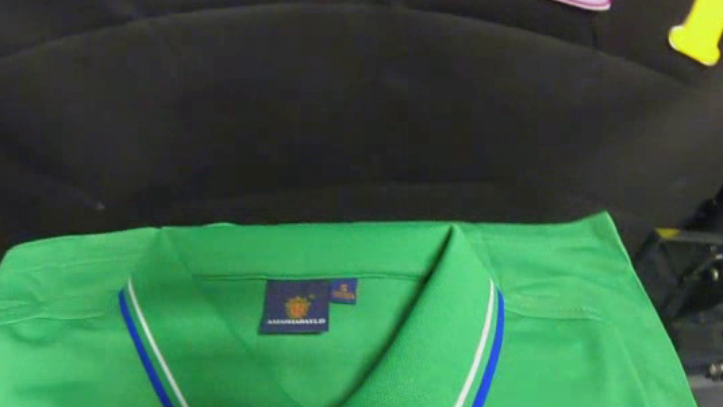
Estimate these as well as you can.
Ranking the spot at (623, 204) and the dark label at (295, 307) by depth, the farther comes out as the spot at (623, 204).
